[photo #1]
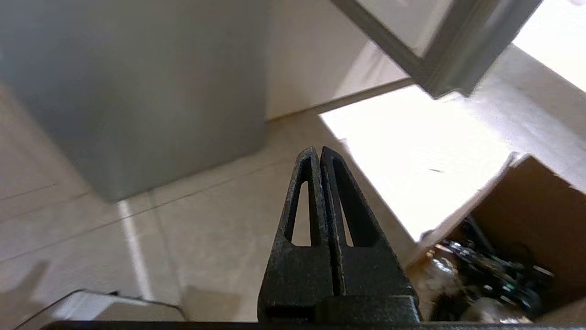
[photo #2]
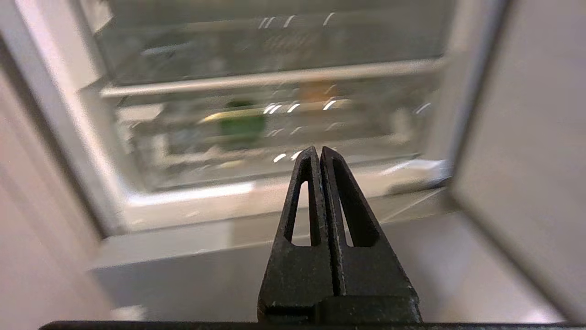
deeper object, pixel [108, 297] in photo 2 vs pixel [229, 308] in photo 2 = pixel [229, 308] in photo 2
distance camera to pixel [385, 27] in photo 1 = 41.8 cm
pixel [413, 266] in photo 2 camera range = 55.0 cm
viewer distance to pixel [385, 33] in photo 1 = 42.0 cm
